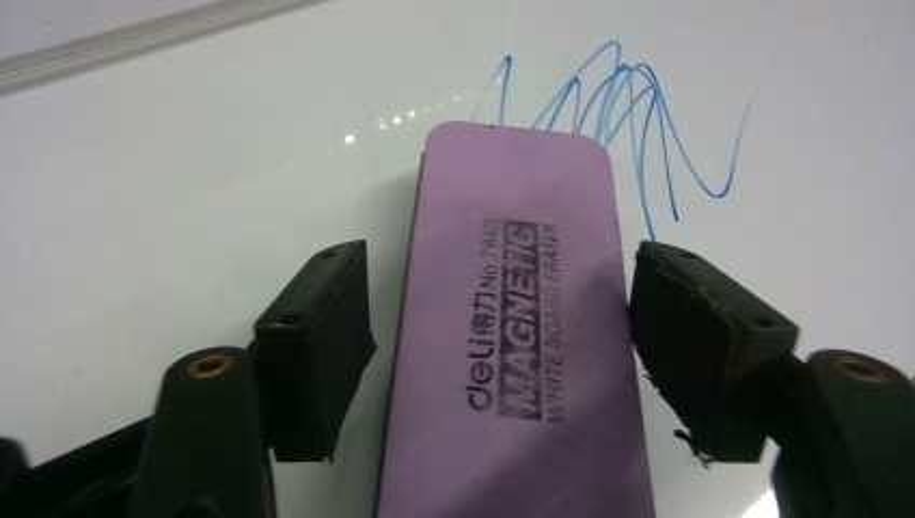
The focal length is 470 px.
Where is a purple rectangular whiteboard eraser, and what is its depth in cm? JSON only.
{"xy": [516, 437], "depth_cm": 7.9}
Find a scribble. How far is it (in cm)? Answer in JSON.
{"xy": [611, 111], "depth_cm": 17.9}
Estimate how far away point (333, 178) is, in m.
0.15
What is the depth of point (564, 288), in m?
0.09
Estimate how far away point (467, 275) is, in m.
0.09
